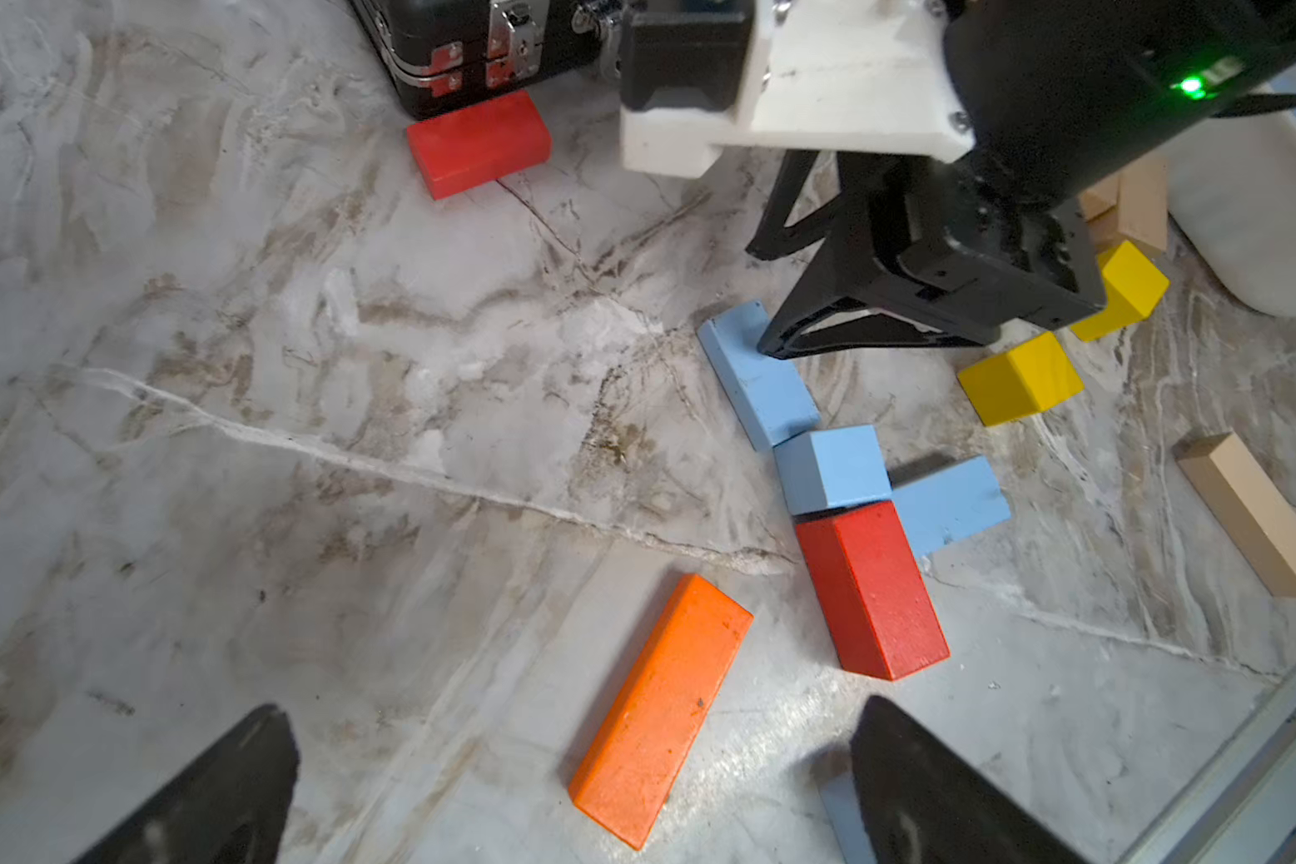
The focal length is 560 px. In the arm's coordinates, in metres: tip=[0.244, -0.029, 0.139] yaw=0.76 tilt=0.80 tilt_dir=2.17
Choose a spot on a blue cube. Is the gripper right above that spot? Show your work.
Blue cube: pixel (762, 382)
Where the gripper would land: (521, 661)
Offset right in the picture ≈ 0.103 m
Offset up in the picture ≈ 0.106 m
Picture right, in the arm's axes = (cos(yaw), sin(yaw)) = (cos(0.76), sin(0.76)) = (0.725, 0.689)
Picture up, in the arm's axes = (-sin(yaw), cos(yaw)) = (-0.689, 0.725)
Move = offset right * picture right + offset up * picture up = 0.103 * (0.725, 0.689) + 0.106 * (-0.689, 0.725) = (0.002, 0.148) m
Goal = tip + move = (0.244, -0.029) + (0.002, 0.148) = (0.246, 0.119) m
Distance to move = sqrt(0.002^2 + 0.148^2) = 0.148 m
Lined up (within 0.02 m)? 0.148 >= 0.02, so no
